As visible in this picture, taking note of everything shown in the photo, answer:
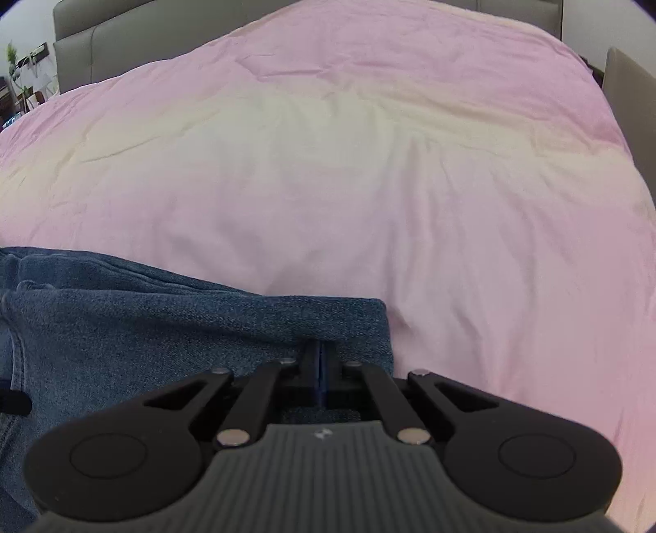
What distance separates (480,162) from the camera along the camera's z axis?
0.253 meters

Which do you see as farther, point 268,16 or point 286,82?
point 268,16

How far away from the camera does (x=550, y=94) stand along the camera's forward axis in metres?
0.318

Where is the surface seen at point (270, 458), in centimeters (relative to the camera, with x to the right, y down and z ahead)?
(-1.0, 3.5, 5.0)

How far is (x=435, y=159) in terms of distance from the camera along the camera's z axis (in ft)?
0.835

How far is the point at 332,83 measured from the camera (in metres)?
0.355

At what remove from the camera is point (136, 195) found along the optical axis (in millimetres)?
243

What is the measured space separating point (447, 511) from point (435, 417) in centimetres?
3.0

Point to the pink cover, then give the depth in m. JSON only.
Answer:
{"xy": [369, 185], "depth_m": 0.234}

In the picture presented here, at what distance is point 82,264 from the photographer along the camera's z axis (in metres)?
0.154

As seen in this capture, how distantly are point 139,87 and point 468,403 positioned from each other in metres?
0.676

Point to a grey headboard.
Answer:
[123, 45]

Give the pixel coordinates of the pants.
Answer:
[205, 324]

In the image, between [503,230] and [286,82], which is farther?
[286,82]

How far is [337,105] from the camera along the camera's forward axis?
318mm

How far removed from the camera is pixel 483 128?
293 mm

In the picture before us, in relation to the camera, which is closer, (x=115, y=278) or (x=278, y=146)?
(x=115, y=278)

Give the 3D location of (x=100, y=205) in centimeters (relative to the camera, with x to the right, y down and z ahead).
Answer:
(-22.5, -7.0, 24.2)

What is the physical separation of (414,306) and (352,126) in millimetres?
210

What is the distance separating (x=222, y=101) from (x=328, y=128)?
178 mm
